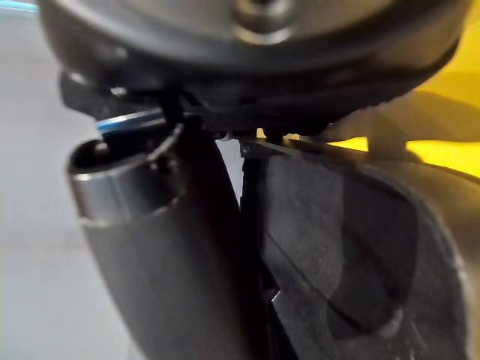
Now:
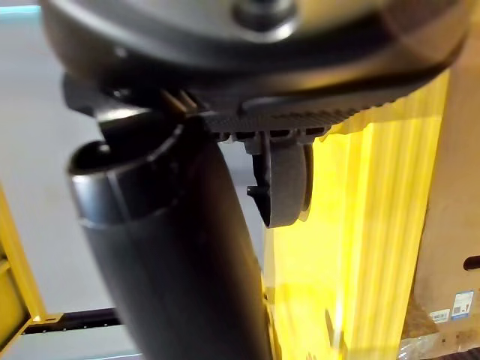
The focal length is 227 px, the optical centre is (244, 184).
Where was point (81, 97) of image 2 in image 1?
on the gripper
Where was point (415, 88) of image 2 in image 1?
on the gripper
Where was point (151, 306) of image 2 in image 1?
on the gripper
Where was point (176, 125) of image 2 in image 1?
on the gripper
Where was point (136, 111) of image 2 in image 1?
moved
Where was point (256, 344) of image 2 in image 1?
on the gripper
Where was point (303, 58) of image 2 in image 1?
on the gripper
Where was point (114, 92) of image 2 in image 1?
on the gripper
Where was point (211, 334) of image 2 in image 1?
moved
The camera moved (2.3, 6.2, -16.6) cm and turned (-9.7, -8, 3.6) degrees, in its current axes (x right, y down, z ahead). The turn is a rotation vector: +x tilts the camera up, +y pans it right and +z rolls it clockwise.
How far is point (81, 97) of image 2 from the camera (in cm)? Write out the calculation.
In image 1: it moves with the camera, so can't triangulate
Depth by eye ~ 6.4 cm
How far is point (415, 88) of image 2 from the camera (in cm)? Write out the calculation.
In image 1: it moves with the camera, so can't triangulate
Depth by eye ~ 6.0 cm
